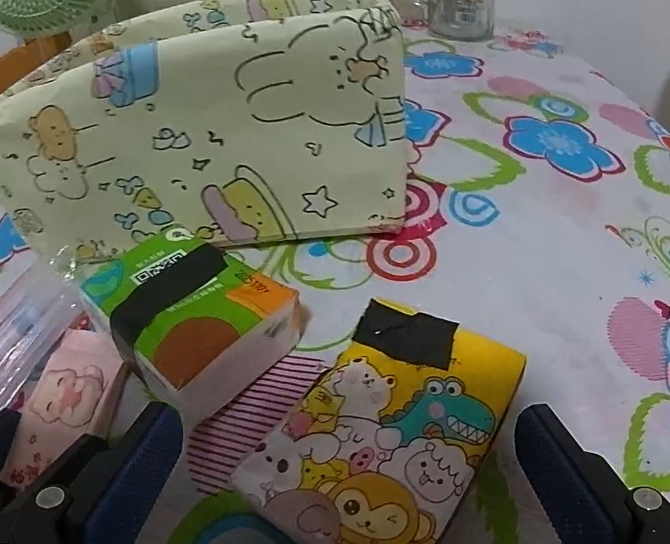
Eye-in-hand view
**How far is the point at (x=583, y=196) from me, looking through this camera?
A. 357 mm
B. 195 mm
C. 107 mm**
B

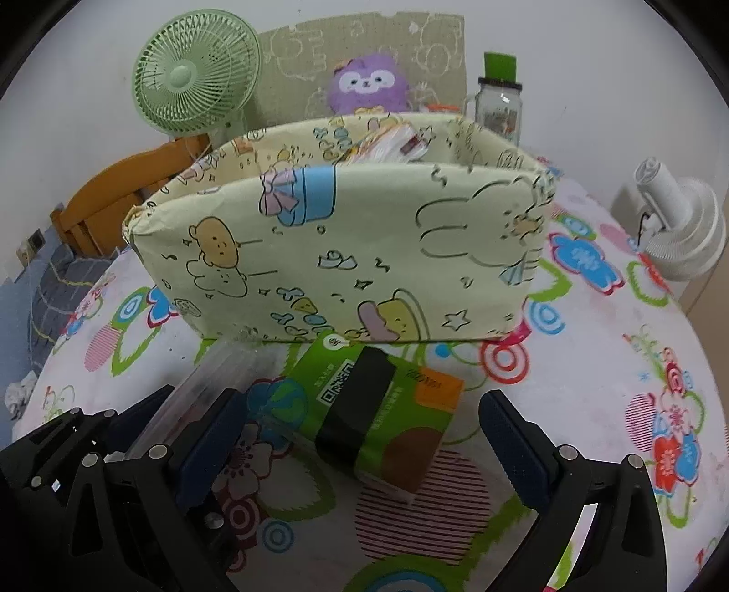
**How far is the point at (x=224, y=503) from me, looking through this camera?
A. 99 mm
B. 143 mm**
A

